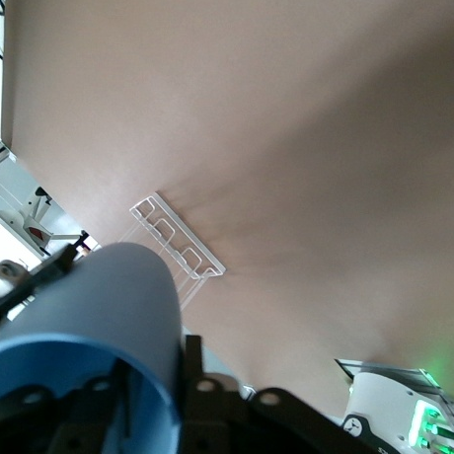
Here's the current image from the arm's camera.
which way to nudge the arm for the light-blue cup, left or right
a: right b: left
-> b
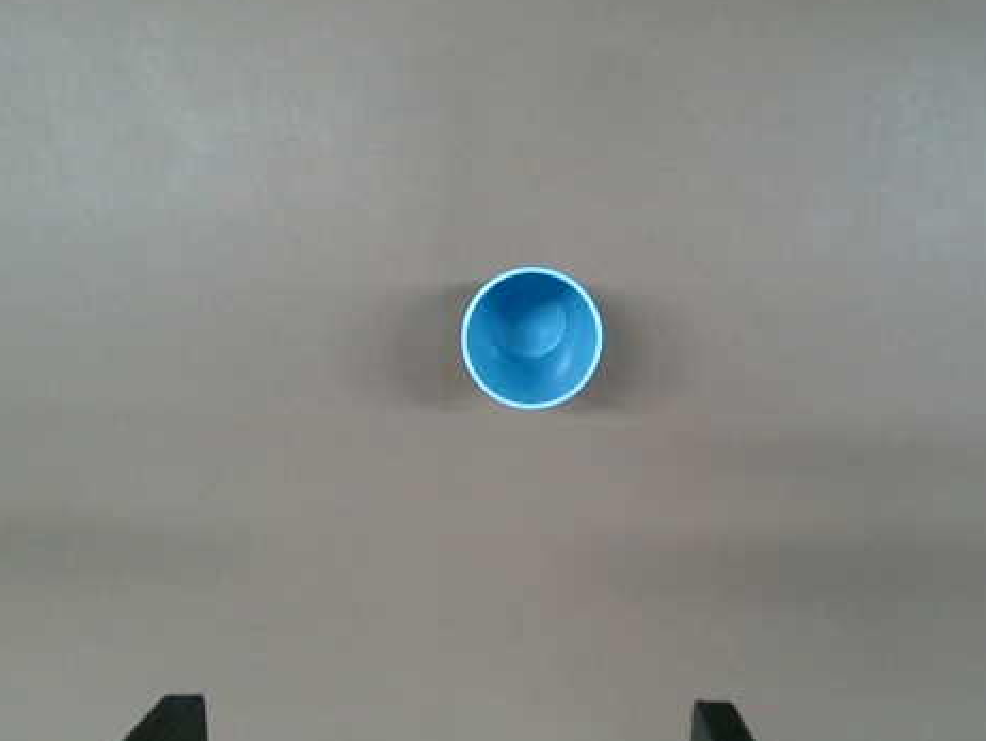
which way to nudge the arm for the light-blue cup, left or right
a: left b: right
-> b
